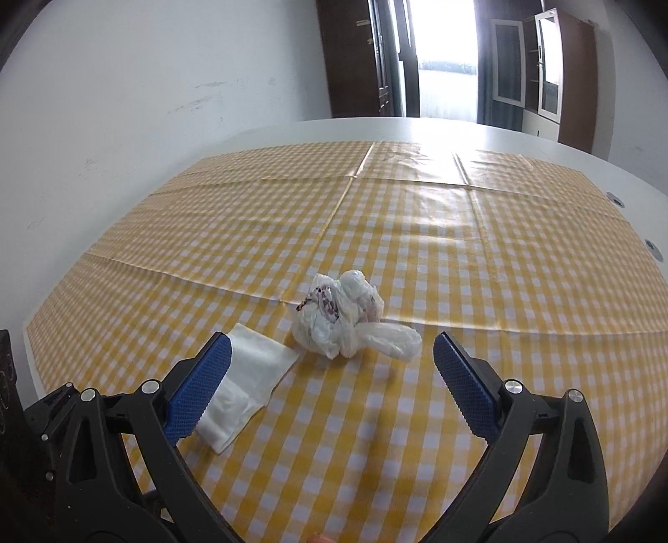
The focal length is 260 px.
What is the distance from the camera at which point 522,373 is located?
14.2cm

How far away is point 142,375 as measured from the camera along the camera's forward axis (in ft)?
0.58

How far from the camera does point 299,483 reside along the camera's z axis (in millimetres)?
114

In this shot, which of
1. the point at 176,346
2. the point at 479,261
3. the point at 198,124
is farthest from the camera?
the point at 198,124

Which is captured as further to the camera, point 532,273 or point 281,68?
point 281,68

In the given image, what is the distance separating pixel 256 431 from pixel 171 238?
34.2 cm

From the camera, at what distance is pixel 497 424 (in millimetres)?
54

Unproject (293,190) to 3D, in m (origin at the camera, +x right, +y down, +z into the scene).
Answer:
(-0.065, -0.125, 0.416)

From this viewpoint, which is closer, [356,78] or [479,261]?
[479,261]

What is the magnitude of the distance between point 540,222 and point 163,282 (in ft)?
1.72

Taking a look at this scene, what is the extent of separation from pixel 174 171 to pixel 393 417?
39.36 inches

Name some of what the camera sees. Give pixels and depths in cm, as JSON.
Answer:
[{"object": "yellow-and-white checked tablecloth", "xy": [480, 259], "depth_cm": 24.0}, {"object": "bright doorway", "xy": [445, 71], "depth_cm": 228.8}, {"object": "white tabletop", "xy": [480, 130], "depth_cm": 67.2}, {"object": "plain white wall", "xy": [167, 84], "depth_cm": 61.5}]

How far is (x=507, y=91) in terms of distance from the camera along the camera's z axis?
187.8cm

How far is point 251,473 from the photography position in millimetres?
119

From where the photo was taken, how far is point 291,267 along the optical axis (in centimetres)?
26.8

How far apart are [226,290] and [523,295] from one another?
0.30 metres

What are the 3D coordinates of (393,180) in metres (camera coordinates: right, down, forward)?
(0.102, -0.139, 0.399)

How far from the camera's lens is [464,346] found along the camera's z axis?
17.2 centimetres
